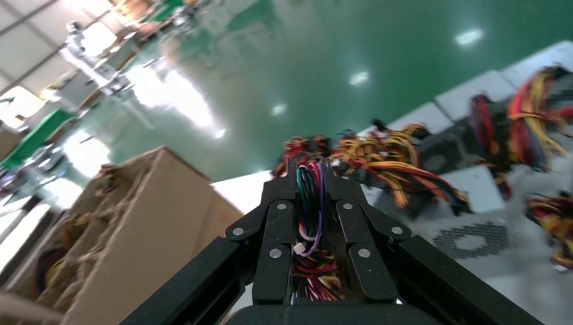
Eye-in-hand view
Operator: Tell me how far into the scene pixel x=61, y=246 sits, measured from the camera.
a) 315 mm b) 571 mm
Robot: b
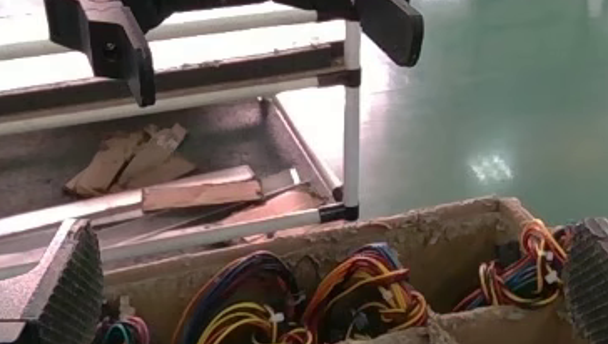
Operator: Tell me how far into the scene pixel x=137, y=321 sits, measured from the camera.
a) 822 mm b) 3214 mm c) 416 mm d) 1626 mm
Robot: c
